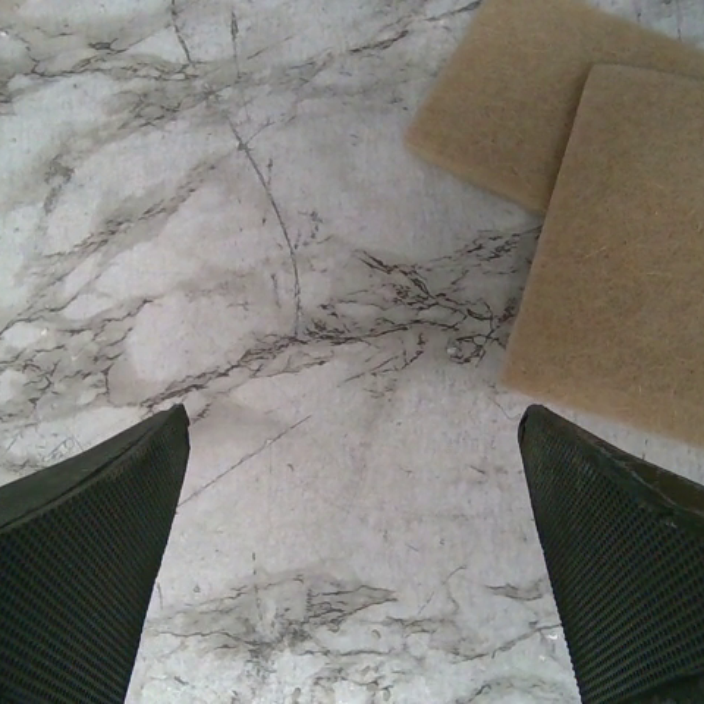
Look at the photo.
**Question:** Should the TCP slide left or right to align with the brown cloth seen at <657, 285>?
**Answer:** right

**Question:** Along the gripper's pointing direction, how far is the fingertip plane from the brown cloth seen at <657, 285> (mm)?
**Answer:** 91mm

